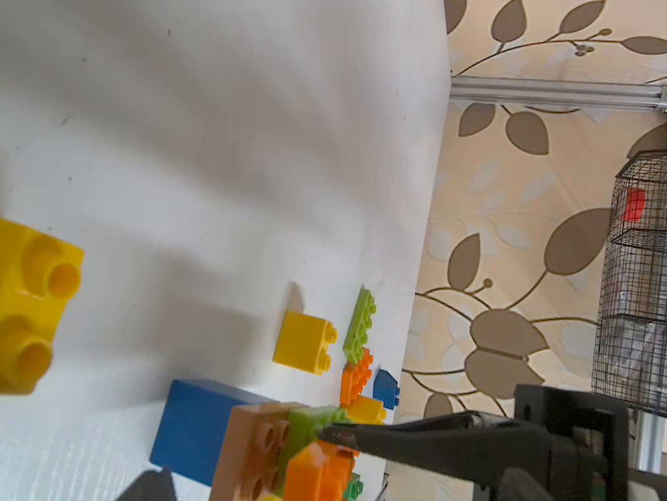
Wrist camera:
> What is the distance between the spot at pixel (215, 437) and the spot at pixel (619, 429), measured point to point? Use cm.
15.9
> Report the depth value at the spot at pixel (547, 234). Use cm.
82.6
> From the camera, how far is the spot at pixel (619, 429)? Use cm.
17.4
> quick q: the spot at pixel (215, 437) under 7 centimetres from the cam? (Y/N)
N.
